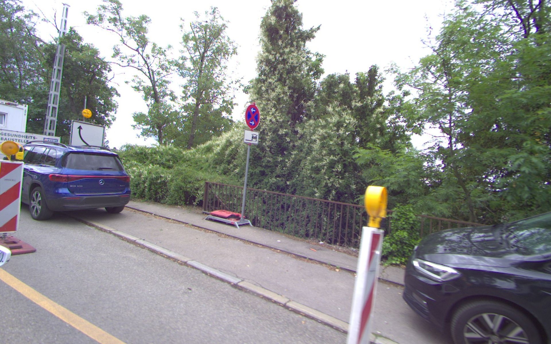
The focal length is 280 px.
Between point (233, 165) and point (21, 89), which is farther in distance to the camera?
point (21, 89)

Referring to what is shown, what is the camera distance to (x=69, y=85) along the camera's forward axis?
55.5 ft

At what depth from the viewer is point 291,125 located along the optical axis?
1104cm

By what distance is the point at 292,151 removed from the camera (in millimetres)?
9810

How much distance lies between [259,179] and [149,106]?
11.4 m

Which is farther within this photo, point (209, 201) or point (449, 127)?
point (209, 201)

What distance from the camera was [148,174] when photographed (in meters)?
9.60

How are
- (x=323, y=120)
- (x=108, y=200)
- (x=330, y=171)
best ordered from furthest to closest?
(x=323, y=120), (x=330, y=171), (x=108, y=200)

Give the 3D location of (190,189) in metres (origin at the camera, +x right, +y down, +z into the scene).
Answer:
(-2.90, 0.32, 9.59)

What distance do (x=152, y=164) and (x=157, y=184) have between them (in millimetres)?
2158

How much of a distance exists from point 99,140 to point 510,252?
1389 cm

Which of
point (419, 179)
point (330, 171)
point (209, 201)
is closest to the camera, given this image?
point (419, 179)

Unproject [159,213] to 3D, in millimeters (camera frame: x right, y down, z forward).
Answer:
(-3261, 910, 7906)

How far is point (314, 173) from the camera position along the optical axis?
841 centimetres

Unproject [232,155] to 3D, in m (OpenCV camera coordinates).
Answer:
(-1.82, -0.95, 11.68)

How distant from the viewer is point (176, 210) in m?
8.54

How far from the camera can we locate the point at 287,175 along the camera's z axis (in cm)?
965

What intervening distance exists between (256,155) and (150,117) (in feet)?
27.6

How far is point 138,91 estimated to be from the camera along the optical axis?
17028 millimetres

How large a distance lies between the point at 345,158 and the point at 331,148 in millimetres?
511

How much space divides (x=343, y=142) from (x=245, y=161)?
11.6 ft

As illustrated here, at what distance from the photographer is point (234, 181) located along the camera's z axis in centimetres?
941

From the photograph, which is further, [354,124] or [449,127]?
[354,124]
